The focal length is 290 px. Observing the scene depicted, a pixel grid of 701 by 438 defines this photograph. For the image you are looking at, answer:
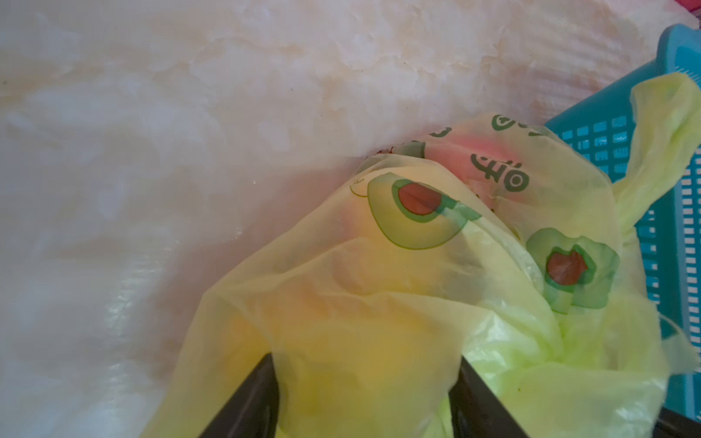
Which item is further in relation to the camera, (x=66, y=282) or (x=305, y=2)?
(x=305, y=2)

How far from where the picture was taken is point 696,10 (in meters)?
0.486

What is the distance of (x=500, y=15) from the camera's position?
9.92 inches

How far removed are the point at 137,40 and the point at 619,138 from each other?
310mm

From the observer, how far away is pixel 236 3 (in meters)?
0.161

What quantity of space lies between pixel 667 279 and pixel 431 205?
7.42 inches

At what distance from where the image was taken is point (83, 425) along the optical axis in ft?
0.468

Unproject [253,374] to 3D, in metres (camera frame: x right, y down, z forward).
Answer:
(-0.026, 0.040, 0.085)

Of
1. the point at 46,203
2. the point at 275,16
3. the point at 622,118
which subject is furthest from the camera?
the point at 622,118

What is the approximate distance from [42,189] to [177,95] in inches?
2.66

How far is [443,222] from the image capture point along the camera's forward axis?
0.110m

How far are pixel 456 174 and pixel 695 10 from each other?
0.742 metres

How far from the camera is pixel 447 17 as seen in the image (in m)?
0.225

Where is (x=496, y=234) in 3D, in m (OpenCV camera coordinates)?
(0.056, 0.005, 0.111)

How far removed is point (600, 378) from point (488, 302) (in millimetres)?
45

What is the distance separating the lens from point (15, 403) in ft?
0.436

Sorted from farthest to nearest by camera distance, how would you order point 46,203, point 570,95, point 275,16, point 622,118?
point 570,95 → point 622,118 → point 275,16 → point 46,203

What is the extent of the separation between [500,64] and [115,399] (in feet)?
1.112

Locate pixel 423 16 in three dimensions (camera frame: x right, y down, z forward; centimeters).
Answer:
(5.7, -14.6, 21.5)

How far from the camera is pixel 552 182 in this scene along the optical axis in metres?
0.134

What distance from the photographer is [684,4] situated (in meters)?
0.477

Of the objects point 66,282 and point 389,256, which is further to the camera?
point 66,282

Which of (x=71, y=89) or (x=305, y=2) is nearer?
(x=71, y=89)
